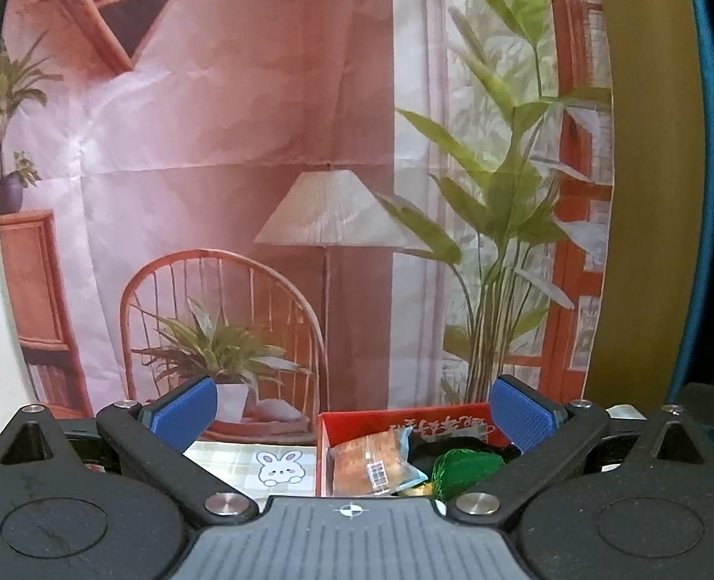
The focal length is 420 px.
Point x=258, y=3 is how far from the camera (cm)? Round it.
54 cm
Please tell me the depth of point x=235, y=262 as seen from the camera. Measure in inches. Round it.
27 in
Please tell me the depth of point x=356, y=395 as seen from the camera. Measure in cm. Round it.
75 cm
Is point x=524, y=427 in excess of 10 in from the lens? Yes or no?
no
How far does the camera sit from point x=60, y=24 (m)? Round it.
0.51 m
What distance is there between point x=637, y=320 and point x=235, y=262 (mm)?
765 mm
